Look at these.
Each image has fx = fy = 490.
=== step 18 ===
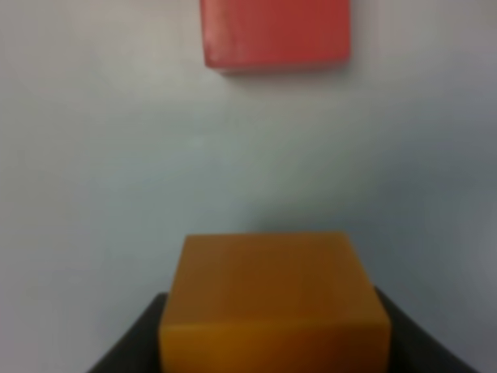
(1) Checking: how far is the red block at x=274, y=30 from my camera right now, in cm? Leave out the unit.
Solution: 13
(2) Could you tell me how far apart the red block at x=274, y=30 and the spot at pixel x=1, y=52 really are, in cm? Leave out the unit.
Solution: 10
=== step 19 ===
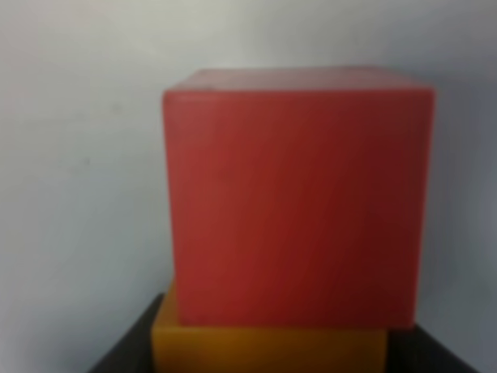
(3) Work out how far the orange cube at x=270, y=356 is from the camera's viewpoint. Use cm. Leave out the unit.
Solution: 9
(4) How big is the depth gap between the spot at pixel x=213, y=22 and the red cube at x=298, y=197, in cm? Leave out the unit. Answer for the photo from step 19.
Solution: 3
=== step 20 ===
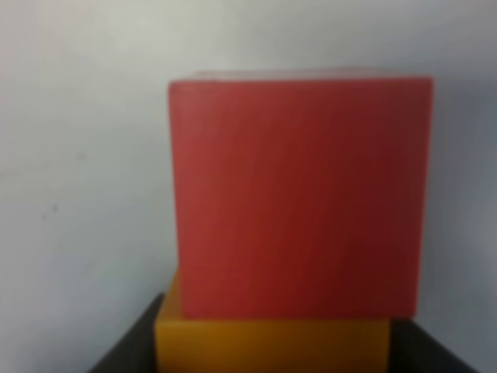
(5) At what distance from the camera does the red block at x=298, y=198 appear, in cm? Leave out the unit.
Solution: 8
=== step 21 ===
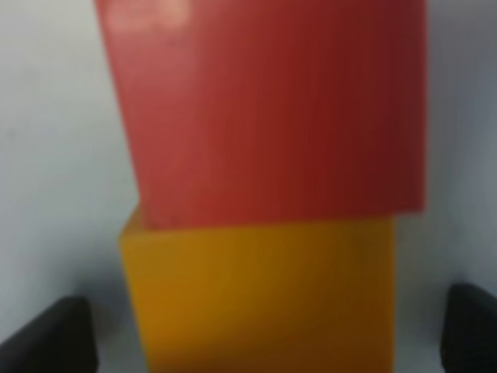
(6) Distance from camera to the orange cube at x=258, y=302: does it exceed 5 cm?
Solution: yes
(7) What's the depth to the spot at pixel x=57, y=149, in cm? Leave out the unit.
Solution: 11
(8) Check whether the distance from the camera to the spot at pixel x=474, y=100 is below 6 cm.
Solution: no
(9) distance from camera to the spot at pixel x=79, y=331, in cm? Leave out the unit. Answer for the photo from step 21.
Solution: 11
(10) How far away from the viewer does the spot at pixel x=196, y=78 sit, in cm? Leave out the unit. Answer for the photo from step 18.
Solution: 17
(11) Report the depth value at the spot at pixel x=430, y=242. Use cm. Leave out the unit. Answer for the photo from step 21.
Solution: 12
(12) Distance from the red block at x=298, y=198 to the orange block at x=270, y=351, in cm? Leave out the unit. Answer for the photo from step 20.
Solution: 3
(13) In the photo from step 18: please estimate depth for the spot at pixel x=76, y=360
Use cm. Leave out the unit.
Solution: 10
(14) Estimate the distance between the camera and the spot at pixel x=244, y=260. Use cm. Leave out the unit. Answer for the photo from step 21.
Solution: 9
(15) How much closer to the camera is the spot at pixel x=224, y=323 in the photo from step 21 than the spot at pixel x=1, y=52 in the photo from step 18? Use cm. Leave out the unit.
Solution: 8
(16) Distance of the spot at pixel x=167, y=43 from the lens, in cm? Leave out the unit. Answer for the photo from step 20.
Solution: 11
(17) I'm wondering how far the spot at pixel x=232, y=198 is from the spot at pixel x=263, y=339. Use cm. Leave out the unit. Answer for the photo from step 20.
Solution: 3
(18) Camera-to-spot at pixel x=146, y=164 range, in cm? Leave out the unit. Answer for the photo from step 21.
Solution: 8
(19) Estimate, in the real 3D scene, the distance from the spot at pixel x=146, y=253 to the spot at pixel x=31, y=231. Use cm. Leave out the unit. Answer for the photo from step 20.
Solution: 3
